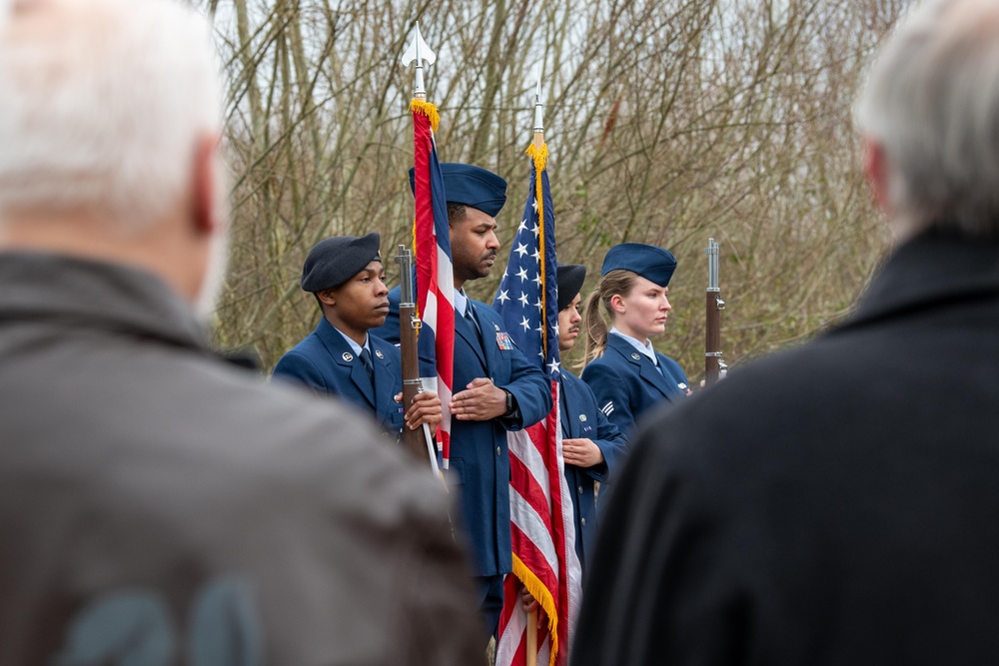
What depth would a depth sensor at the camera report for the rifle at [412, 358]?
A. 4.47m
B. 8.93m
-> A
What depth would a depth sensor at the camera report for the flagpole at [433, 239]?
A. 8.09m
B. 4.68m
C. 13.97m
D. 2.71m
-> B
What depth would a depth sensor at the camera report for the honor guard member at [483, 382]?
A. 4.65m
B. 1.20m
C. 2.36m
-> A
